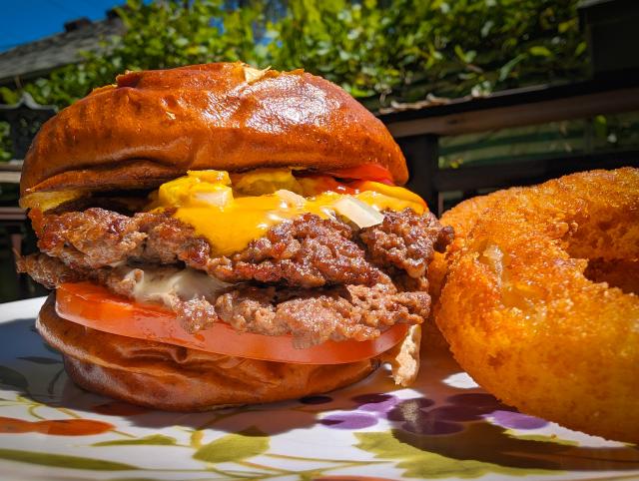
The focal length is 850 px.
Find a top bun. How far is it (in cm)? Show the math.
Pixel: (206, 128)
Edge pixels: (35, 140), (376, 119)
Apparent size = sqrt((376 - 35)**2 + (140 - 119)**2) = 342 px
Physical size ~ 9.4 cm
Distance from the camera = focal length * physical size / apparent size = 850 * 9.4 / 342 = 23.4 cm
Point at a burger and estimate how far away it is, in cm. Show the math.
Pixel: (225, 240)
Edge pixels: (21, 204), (425, 266)
Apparent size = sqrt((425 - 21)**2 + (266 - 204)**2) = 409 px
Physical size ~ 11.1 cm
Distance from the camera = focal length * physical size / apparent size = 850 * 11.1 / 409 = 23.1 cm
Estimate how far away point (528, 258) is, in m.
0.22
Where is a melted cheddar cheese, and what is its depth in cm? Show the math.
Pixel: (268, 203)
Edge pixels: (150, 207), (421, 201)
Apparent size = sqrt((421 - 150)**2 + (207 - 201)**2) = 271 px
Physical size ~ 7.3 cm
Distance from the camera = focal length * physical size / apparent size = 850 * 7.3 / 271 = 22.9 cm
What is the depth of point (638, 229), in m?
0.24
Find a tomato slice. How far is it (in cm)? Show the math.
Pixel: (209, 339)
Edge pixels: (56, 306), (397, 342)
Apparent size = sqrt((397 - 56)**2 + (342 - 306)**2) = 343 px
Physical size ~ 8.9 cm
Distance from the camera = focal length * physical size / apparent size = 850 * 8.9 / 343 = 22.1 cm
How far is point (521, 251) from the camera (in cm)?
22.6
